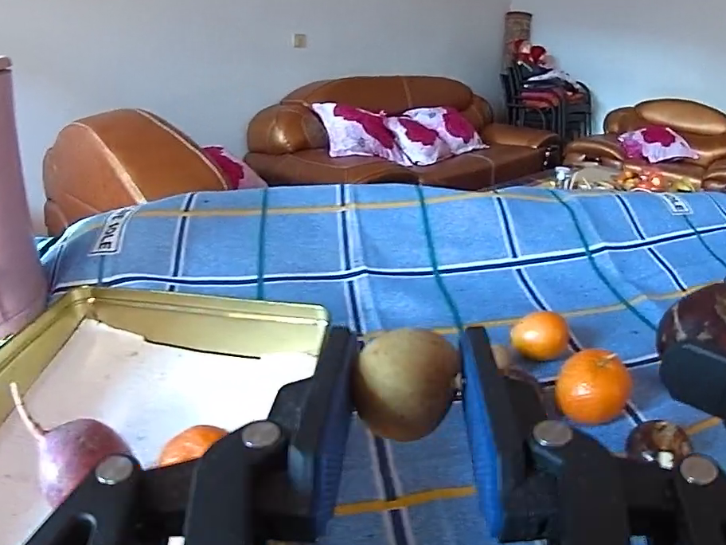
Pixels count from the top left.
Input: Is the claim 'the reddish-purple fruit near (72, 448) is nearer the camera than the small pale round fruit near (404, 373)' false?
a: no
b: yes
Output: b
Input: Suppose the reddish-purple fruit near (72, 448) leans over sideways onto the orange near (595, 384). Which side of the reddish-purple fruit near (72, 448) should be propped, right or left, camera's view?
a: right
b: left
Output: a
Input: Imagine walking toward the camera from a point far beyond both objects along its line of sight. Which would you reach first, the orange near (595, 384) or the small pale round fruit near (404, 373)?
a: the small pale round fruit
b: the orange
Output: b
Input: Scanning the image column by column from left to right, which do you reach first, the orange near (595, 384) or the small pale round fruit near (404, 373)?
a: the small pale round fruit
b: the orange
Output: a
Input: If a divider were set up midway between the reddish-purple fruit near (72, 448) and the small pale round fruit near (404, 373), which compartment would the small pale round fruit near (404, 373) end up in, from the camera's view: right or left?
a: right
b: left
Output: a
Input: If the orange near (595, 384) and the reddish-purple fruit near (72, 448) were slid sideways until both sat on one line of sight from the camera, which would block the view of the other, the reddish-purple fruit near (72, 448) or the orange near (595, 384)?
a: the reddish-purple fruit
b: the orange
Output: a
